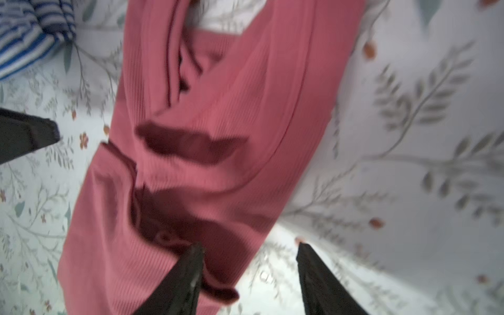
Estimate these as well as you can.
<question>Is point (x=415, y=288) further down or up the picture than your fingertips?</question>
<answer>In the picture, point (x=415, y=288) appears further down.</answer>
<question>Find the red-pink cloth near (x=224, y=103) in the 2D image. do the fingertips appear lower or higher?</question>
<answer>The fingertips are lower in the 2D image.</answer>
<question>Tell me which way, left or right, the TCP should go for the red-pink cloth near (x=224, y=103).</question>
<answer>Easy: left.</answer>
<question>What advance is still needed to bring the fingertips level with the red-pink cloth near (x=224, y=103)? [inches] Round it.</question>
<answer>2 inches.</answer>
